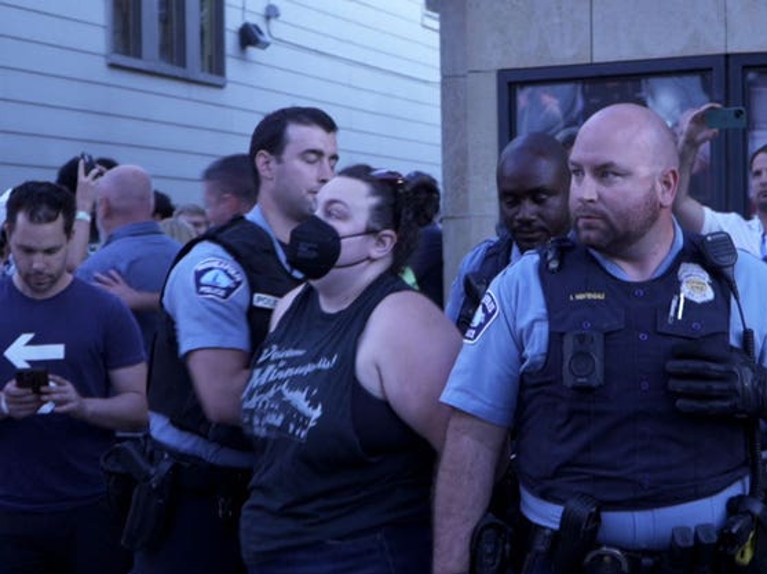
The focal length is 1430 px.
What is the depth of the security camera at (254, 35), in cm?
1392.2
